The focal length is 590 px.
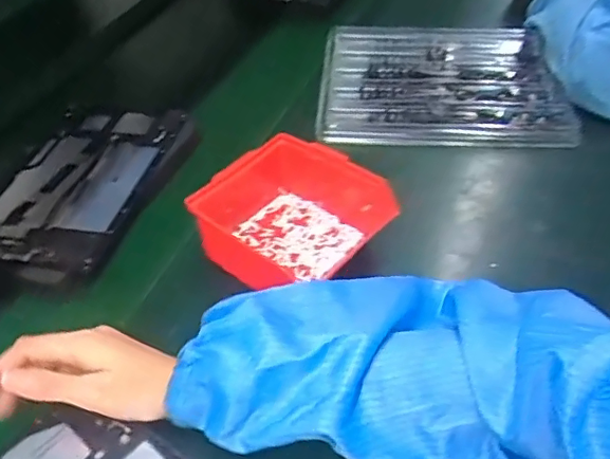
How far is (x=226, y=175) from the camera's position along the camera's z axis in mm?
506

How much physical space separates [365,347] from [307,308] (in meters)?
0.06

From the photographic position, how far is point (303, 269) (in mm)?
502

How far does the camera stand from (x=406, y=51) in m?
0.72

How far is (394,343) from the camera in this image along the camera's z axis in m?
0.39

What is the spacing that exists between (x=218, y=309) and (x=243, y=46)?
66.0 cm

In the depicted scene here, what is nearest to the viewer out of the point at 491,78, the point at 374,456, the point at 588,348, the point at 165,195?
the point at 588,348

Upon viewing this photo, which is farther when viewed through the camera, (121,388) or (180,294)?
(180,294)

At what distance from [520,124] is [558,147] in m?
0.04

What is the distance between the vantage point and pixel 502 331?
37.0cm

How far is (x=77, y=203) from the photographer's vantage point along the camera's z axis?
55.3 cm

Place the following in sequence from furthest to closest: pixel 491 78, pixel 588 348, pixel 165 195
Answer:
pixel 491 78 > pixel 165 195 > pixel 588 348

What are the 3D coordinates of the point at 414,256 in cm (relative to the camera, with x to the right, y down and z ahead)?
(12.8, 3.1, 68.6)

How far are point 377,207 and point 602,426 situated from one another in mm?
246

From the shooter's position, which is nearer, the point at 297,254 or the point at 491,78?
the point at 297,254

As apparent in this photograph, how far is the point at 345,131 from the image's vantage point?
623 mm

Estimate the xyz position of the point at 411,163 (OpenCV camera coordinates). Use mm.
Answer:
(112, -69, 621)

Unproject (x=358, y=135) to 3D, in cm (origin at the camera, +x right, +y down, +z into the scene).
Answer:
(5.7, -9.8, 62.0)

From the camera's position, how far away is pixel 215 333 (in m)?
0.39

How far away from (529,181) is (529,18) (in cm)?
23.9

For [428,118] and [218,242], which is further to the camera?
[428,118]

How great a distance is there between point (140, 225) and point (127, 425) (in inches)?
8.55

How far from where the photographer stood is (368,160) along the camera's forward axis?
2.074 feet
